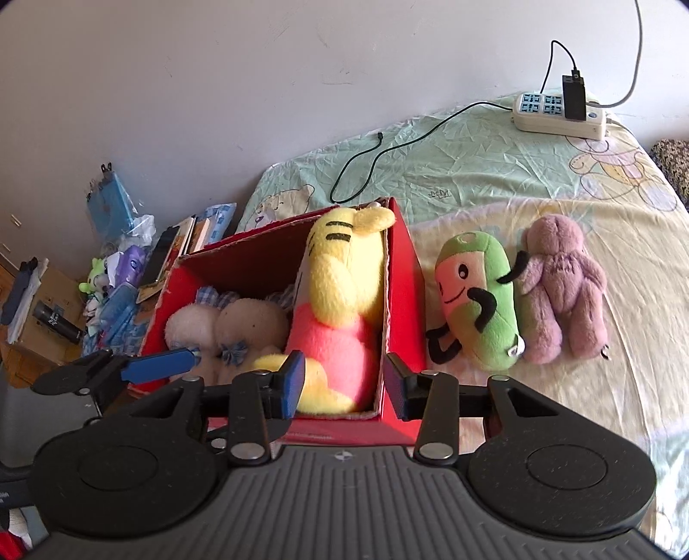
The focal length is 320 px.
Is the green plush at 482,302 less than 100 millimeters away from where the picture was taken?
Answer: no
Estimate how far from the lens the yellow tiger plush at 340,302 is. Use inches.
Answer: about 7.7 inches
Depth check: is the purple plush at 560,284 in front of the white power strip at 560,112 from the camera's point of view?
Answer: yes
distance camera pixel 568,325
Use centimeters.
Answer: about 24.8 centimeters
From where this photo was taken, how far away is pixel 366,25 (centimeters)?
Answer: about 44.8 centimeters
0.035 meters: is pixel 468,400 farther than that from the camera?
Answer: yes
